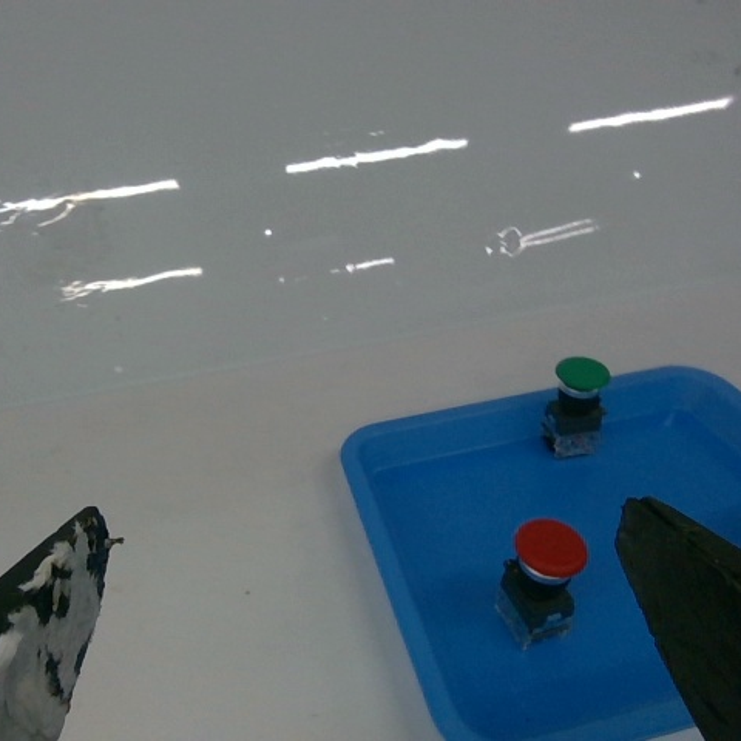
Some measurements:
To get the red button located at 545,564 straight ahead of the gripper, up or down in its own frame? Down.
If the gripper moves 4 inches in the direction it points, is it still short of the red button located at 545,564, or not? Yes.
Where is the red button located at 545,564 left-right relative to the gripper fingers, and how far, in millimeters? 113 millimeters to the right.
